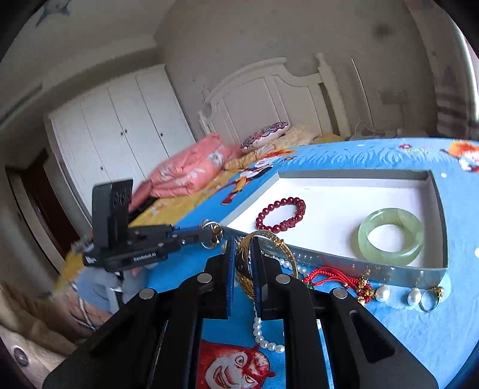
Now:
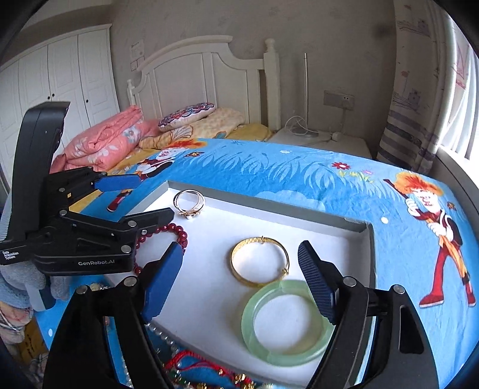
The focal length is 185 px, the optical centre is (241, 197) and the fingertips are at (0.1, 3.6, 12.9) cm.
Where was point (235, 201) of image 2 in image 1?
[334, 175]
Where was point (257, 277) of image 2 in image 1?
[361, 217]
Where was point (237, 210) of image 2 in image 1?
[337, 183]
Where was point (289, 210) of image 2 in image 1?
[373, 173]
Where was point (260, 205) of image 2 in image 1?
[352, 174]
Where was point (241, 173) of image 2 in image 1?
[332, 163]
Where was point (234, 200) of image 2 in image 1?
[334, 175]
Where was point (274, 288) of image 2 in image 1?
[375, 214]
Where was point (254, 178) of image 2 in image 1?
[343, 165]
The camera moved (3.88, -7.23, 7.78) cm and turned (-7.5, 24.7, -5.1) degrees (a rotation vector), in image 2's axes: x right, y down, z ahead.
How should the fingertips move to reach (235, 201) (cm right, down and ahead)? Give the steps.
In image 1: (334, 175)
Lens distortion: small
With the camera's turn undone = (334, 175) rotated by (7.5, -24.7, 5.1) degrees = (251, 158)
Parallax in y = 158 - 201 = -43 px
Pixels from centre = 158 - 197 = -39 px
Depth = (focal length · move down - pixels from centre · move ahead) / parallax = (185 · (-7.23) - (-39) · 7.78) / (-43) = (-1337.55 - (-303.42)) / (-43) = -1034.13 / (-43) = 24.0 cm
Right of the camera = (x - centre x) · depth / focal length = (235 - 241) · 24.0 / 185 = -0.8 cm
Down from the camera = (y - centre y) · depth / focal length = (201 - 197) · 24.0 / 185 = 0.5 cm
From the fingertips = (right, down, depth) - fingertips = (-0.8, 0.5, 24.0) - (0.1, 3.6, 12.9) = (-0.9, -3.1, 11.1) cm
If I closed now, would that point be between the fingertips? no
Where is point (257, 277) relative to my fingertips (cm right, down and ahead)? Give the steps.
In image 1: (361, 217)
Lens distortion: large, but it has little effect on this depth
With the camera's turn undone = (361, 217) rotated by (7.5, -24.7, 5.1) degrees = (267, 197)
Parallax in y = 197 - 277 = -80 px
Pixels from centre = 197 - 197 = 0 px
Depth = (focal length · move down - pixels from centre · move ahead) / parallax = (185 · (-7.23) - 0 · 7.78) / (-80) = (-1337.55 - 0) / (-80) = -1337.55 / (-80) = 16.7 cm
Right of the camera ≈ 1.6 cm
Down from the camera ≈ 7.7 cm
From the fingertips = (right, down, depth) - fingertips = (1.6, 7.7, 16.7) - (0.1, 3.6, 12.9) = (1.5, 4.1, 3.8) cm
If I closed now, would that point be between the fingertips? no
